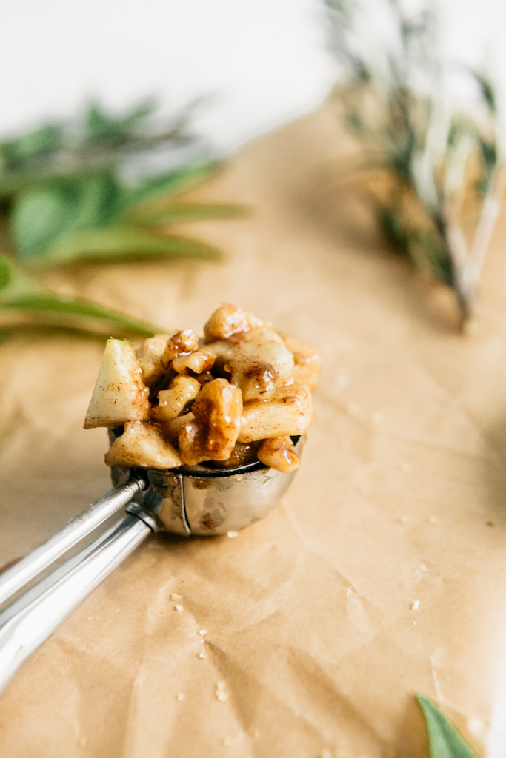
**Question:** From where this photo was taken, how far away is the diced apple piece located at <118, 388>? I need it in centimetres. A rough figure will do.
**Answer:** 22cm

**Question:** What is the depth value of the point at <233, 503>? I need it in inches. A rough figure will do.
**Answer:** 9in

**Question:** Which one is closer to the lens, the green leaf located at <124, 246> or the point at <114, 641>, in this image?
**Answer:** the point at <114, 641>

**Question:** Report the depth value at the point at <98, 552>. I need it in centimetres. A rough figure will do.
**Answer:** 22cm

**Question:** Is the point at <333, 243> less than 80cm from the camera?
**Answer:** yes

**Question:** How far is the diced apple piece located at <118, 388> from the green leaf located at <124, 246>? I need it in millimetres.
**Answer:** 131mm

